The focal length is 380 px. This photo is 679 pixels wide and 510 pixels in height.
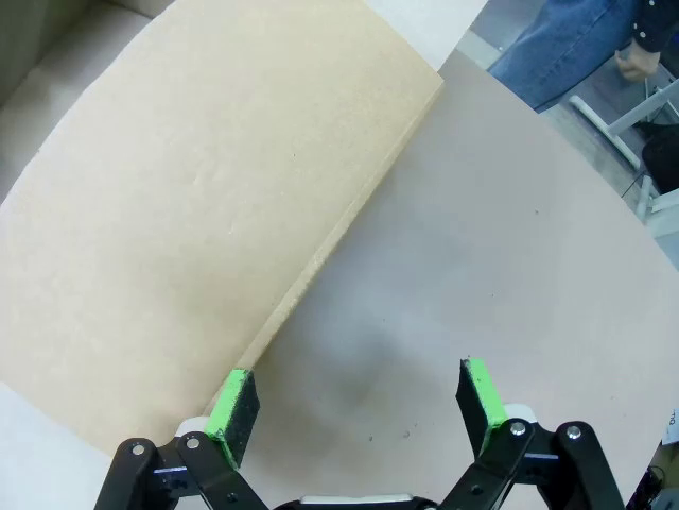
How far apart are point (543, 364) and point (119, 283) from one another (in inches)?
11.73

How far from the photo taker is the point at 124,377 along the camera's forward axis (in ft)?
0.418

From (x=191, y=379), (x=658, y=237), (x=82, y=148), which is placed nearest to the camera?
(x=82, y=148)

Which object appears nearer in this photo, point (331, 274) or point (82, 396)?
point (82, 396)

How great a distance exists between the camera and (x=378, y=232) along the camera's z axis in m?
0.273

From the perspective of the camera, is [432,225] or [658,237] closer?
[432,225]

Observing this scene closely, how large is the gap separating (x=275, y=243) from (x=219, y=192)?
0.097 feet

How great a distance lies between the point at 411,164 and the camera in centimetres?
28.6

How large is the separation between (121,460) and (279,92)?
14.1 centimetres

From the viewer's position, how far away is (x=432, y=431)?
255 millimetres

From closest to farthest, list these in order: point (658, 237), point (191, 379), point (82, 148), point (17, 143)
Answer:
point (82, 148), point (191, 379), point (17, 143), point (658, 237)

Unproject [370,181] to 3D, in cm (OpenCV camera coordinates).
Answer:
(1.3, -3.6, 16.3)

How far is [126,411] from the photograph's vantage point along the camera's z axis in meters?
0.128

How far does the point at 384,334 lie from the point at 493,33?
4.769 feet

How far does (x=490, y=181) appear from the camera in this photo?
293mm

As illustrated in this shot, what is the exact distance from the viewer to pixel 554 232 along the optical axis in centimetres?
29.5

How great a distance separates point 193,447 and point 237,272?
0.070 metres

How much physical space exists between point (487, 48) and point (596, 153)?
0.653 meters

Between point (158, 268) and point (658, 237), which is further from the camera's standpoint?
point (658, 237)

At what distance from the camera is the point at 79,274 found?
0.119 meters

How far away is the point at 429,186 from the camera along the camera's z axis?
28.4cm

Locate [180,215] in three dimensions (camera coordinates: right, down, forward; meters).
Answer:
(-0.059, -0.018, 0.133)

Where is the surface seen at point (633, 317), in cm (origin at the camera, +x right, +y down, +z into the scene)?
(28.8, 5.2, 29.6)
